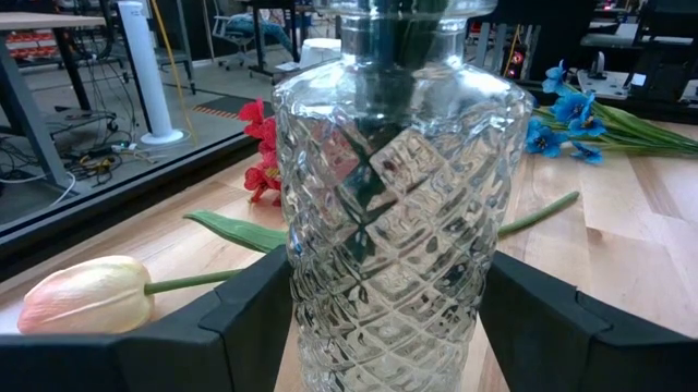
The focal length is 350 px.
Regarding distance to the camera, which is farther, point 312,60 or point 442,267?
point 312,60

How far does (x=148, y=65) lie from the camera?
243.4 cm

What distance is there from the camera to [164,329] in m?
0.059

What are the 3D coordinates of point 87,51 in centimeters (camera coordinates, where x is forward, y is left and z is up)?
(284.3, 215.1, 120.5)

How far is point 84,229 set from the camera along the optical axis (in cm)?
21.5

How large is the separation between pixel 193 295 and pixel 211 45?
489.7 cm

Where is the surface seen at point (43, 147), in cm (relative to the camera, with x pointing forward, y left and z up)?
(189.2, 167.4, 28.2)

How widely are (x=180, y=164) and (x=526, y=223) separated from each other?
0.834ft

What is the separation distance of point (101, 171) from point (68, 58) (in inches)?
48.78

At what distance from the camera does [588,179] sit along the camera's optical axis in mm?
296

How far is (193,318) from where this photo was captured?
0.063 meters

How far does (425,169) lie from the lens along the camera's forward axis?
62mm

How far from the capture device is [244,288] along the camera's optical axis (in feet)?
0.248

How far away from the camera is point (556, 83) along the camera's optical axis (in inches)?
14.60

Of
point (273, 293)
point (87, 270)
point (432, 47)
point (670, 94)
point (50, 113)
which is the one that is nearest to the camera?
point (432, 47)

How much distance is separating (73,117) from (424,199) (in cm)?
348.0

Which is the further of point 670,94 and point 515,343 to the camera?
point 670,94
